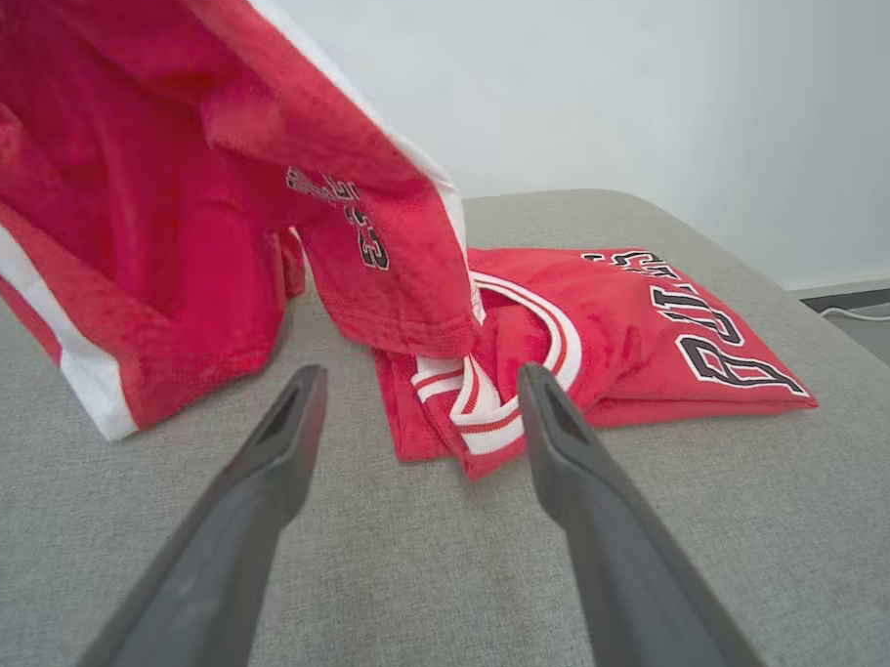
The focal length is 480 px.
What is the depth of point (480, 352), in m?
0.23
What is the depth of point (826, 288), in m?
0.87
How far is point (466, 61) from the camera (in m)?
0.55
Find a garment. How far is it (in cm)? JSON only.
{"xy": [653, 354], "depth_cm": 22.3}
